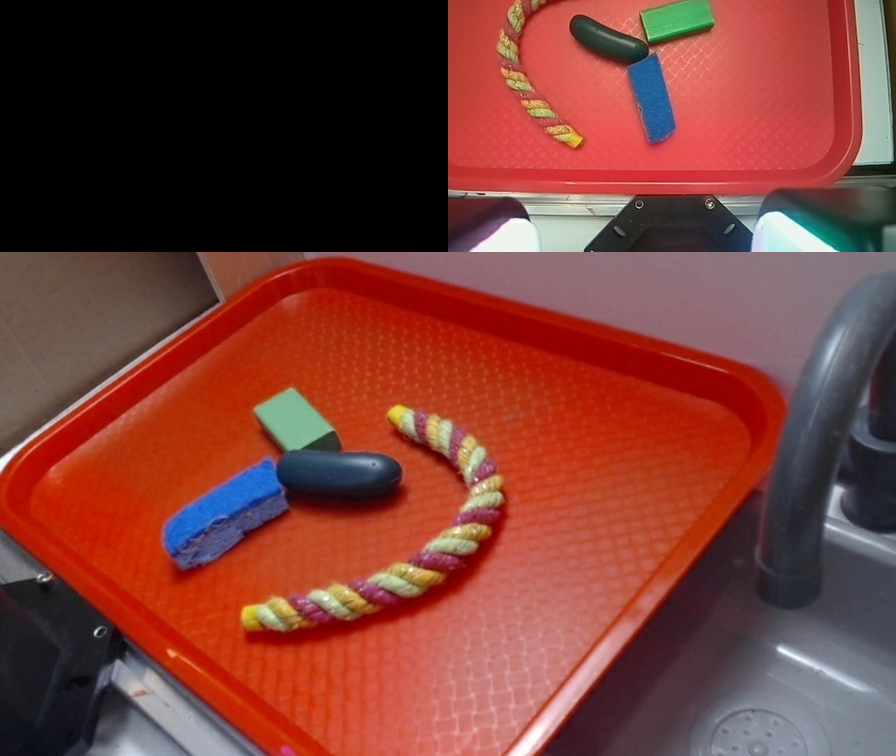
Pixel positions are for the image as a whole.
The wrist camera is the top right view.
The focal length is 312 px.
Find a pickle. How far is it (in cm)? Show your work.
Pixel: (606, 37)
Opposite edges: (569, 26), (644, 57)
Size in pixels = sqrt((644 - 569)**2 + (57 - 26)**2) = 81 px
Actual size ~ 7.0 cm
Distance from the camera = focal length * actual size / size in pixels = 312 * 7.0 / 81 = 27.0 cm
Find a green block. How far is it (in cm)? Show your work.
Pixel: (676, 18)
Opposite edges: (644, 28), (710, 11)
Size in pixels = sqrt((710 - 644)**2 + (28 - 11)**2) = 68 px
Actual size ~ 6.0 cm
Distance from the camera = focal length * actual size / size in pixels = 312 * 6.0 / 68 = 27.5 cm
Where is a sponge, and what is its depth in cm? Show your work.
Pixel: (652, 97)
Opposite edges: (641, 60), (664, 139)
Size in pixels = sqrt((664 - 641)**2 + (139 - 60)**2) = 82 px
Actual size ~ 6.9 cm
Distance from the camera = focal length * actual size / size in pixels = 312 * 6.9 / 82 = 26.3 cm
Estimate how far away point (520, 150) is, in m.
0.281
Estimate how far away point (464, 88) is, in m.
0.286
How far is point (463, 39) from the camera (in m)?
0.289
